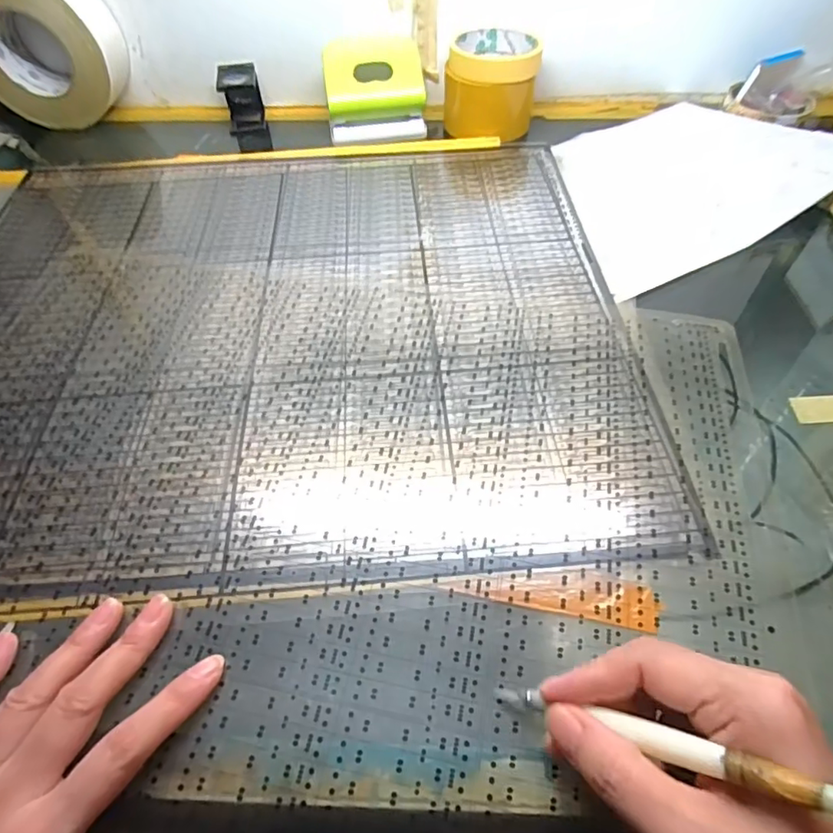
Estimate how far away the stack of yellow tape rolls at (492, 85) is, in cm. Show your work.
Edges: (502, 28), (502, 143)
Actual size ~ 11.7 cm
Apparent size = 143 - 28 = 115 px
Focal length ~ 540 px
Depth = focal length * actual size / apparent size = 540 * 11.7 / 115 = 54.9 cm
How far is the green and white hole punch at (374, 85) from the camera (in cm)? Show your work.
Edges: (374, 36), (374, 143)
Actual size ~ 10.8 cm
Apparent size = 143 - 36 = 107 px
Depth = focal length * actual size / apparent size = 540 * 10.8 / 107 = 54.5 cm
